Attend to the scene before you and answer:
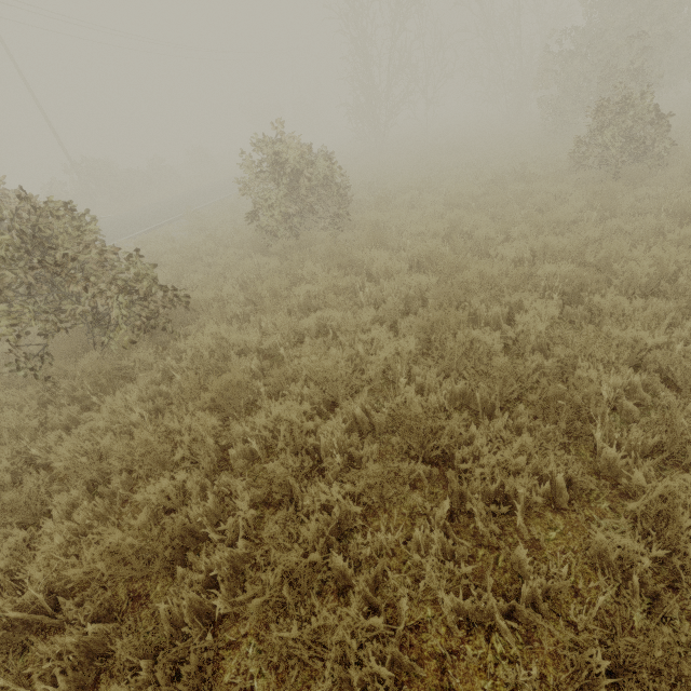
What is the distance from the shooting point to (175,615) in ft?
8.11

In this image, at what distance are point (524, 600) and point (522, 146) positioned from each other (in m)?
16.3

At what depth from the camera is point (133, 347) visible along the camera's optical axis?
5.50 m

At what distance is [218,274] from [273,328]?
343 centimetres

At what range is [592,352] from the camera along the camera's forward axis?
3.75 metres

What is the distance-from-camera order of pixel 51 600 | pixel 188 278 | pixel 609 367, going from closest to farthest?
pixel 51 600 → pixel 609 367 → pixel 188 278

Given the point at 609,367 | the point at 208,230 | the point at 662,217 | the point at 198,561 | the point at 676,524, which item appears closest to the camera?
the point at 676,524

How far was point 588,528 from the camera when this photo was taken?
8.81 ft

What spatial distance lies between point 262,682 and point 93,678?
1267 millimetres

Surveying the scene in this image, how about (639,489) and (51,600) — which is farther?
(51,600)

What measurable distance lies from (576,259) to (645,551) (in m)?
5.24

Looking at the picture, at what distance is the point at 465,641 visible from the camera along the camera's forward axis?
2264 millimetres

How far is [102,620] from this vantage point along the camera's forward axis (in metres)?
2.65

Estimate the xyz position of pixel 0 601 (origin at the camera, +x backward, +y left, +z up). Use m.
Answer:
(-2.62, 2.61, -1.94)

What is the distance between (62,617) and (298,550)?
6.80 feet

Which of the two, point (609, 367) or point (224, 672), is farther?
point (609, 367)

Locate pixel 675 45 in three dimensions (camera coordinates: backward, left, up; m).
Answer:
(-16.80, -16.04, 14.57)

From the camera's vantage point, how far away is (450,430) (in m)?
3.21

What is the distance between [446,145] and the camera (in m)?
19.5

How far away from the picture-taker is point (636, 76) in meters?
11.1

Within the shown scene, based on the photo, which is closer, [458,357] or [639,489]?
[639,489]

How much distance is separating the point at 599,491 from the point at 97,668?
410 cm

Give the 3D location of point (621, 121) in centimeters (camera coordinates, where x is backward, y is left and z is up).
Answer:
(-870, -694, 564)
